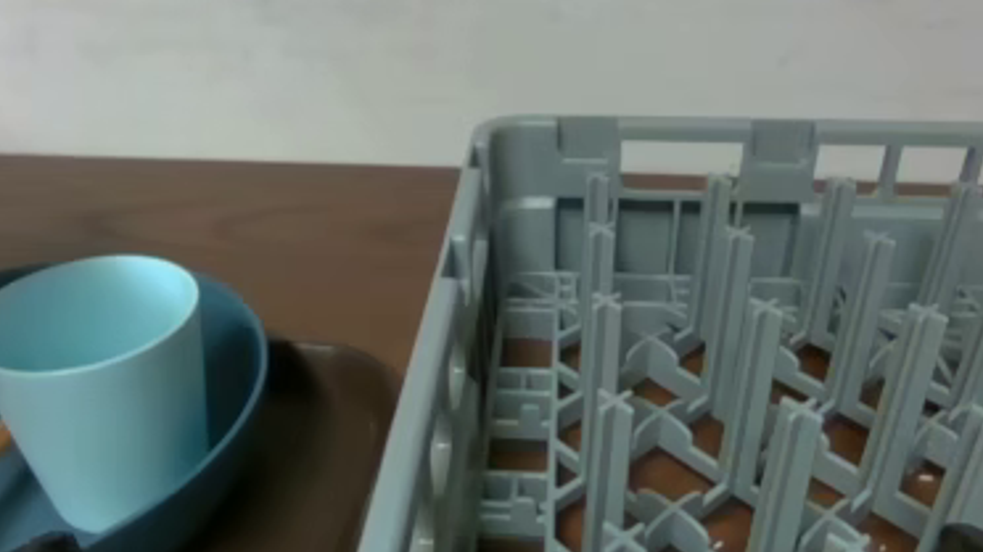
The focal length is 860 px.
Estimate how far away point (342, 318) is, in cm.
45.1
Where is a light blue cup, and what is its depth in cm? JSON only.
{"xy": [83, 342], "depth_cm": 31.9}
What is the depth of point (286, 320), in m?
0.45
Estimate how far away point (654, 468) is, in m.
0.34
